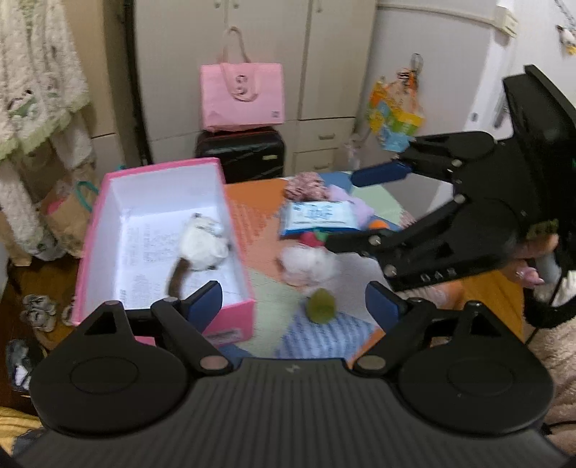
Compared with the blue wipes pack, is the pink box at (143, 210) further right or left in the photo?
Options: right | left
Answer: left
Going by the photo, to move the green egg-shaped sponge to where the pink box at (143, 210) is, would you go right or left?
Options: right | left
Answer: left
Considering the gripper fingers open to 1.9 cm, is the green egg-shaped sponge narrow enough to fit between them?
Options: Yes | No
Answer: No
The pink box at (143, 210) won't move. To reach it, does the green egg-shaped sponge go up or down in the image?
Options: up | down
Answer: up
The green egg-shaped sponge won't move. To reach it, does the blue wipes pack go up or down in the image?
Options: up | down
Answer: down
